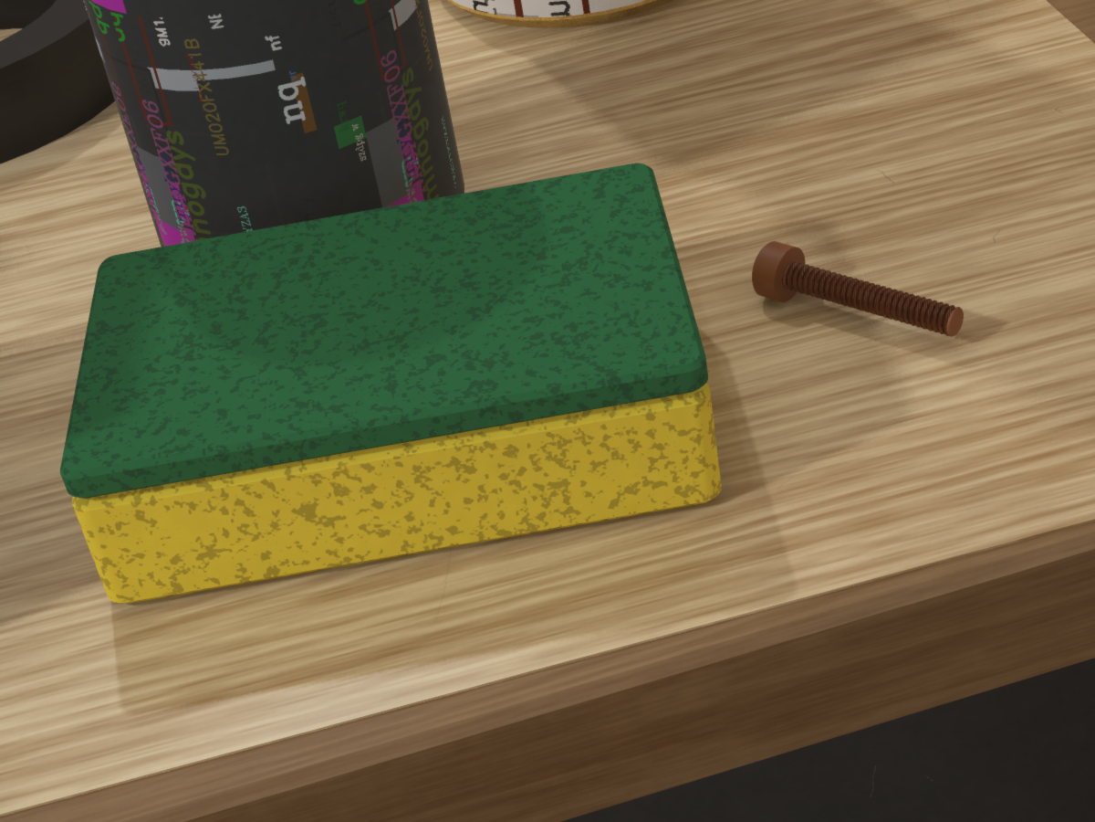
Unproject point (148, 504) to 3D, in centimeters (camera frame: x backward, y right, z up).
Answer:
(-32.5, -6.8, -1.6)

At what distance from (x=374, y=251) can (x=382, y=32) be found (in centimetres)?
4.9

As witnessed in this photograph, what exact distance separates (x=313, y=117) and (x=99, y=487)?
9.7 centimetres

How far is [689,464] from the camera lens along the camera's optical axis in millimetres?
331

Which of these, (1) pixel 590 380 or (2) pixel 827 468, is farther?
(2) pixel 827 468

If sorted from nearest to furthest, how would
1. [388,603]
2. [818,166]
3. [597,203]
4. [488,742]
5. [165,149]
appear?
[488,742] < [388,603] < [597,203] < [165,149] < [818,166]

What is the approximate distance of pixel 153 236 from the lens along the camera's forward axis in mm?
446

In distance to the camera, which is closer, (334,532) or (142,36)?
(334,532)

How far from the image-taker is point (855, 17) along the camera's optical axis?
482mm

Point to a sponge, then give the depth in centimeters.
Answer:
(388, 385), 32.7 centimeters

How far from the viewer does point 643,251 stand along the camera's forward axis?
13.77 inches

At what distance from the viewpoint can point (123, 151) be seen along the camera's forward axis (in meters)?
0.483

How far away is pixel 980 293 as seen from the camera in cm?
37.8

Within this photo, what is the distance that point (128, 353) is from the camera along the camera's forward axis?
348 millimetres

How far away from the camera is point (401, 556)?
1.114 feet

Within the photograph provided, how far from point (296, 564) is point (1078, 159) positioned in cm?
19.5

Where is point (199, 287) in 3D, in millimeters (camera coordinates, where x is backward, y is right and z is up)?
(-363, -66, 24)

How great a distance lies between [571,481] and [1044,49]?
19.5 centimetres
